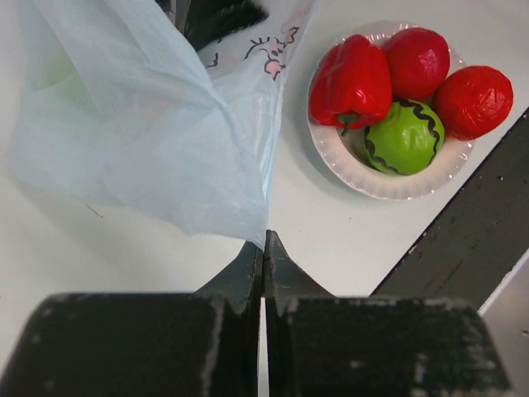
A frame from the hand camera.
(1) Suppose the arm on whichever side of the frame is closer handles the red fruit at <417, 54>. Is that the right-side arm?
(1) yes
(2) no
Solution: (1) yes
(2) Taking image rows numbered from the top, is the row of the red fruit at <417, 54> minus the row of the green fruit at <402, 144> negative or positive?
(1) negative
(2) positive
Solution: (1) negative
(3) Suppose you trimmed away the right half of the picture. Would most of the red fruit at <417, 54> remain?
(1) yes
(2) no
Solution: (2) no
